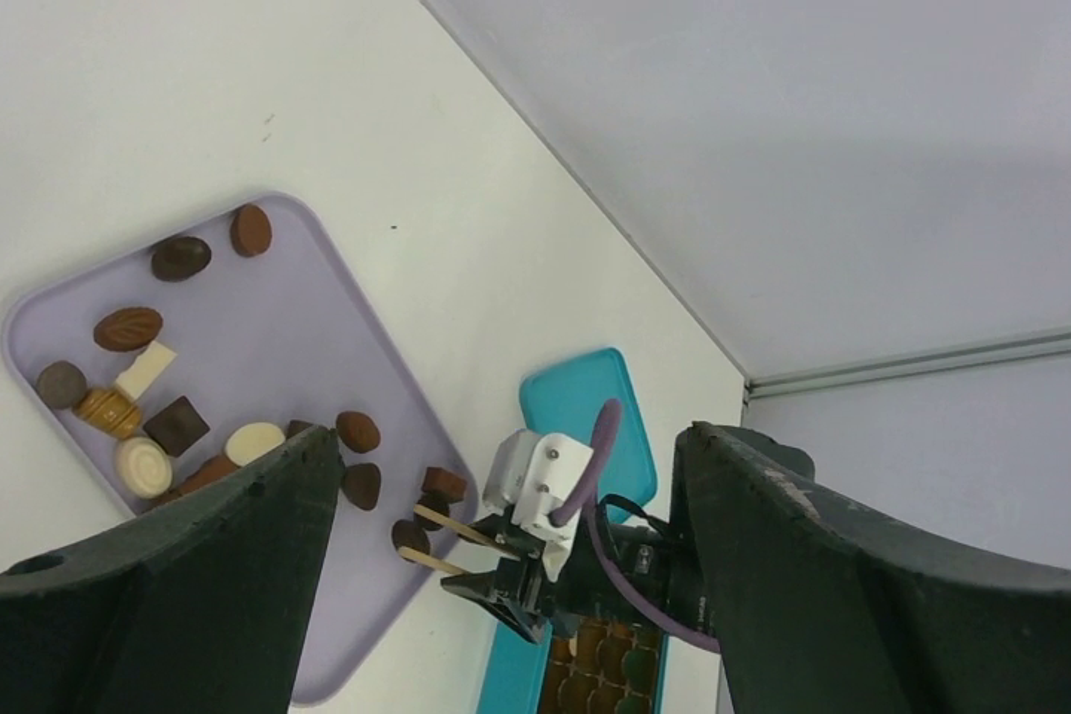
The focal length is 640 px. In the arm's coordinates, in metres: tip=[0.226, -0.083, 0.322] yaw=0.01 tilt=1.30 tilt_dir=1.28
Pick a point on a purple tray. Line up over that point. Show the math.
Purple tray: pixel (274, 333)
Where the gripper would land: (107, 504)
Error right in the image: about 0.086 m
Error up in the image: about 0.120 m
Image right, in the arm's axes = (cos(yaw), sin(yaw)) = (cos(0.01), sin(0.01)) = (1.000, 0.010)
Image up, in the arm's axes = (-sin(yaw), cos(yaw)) = (-0.010, 1.000)
Move = error right * image right + error up * image up = 0.086 * (1.000, 0.010) + 0.120 * (-0.010, 1.000) = (0.085, 0.121) m
Goal = tip + move = (0.226, -0.083) + (0.085, 0.121) = (0.311, 0.038) m
Distance to move = sqrt(0.085^2 + 0.121^2) = 0.148 m
Lined up before moving (within 0.02 m)? 0.148 >= 0.02, so no
